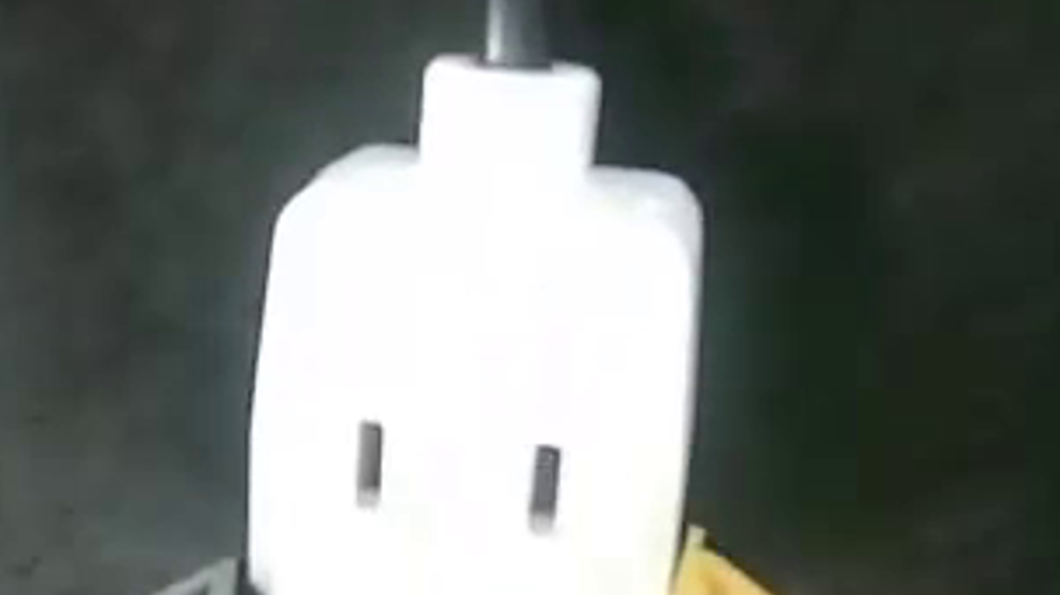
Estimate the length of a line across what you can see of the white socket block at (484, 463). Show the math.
Actual span ≈ 3.0 cm
Edge pixels: (253, 440), (685, 483)
Span in pixels = √((685 - 253)² + (483 - 440)²) = 434 px
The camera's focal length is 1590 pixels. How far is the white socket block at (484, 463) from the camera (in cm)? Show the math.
Distance from the camera = focal length · actual span / span in pixels = 1590 · 3.0 / 434 = 11.0 cm
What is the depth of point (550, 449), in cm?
10.9
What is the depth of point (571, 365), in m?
0.10
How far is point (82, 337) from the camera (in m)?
0.13
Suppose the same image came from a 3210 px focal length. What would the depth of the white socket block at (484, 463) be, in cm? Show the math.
Distance from the camera = focal length · actual span / span in pixels = 3210 · 3.0 / 434 = 22.2 cm
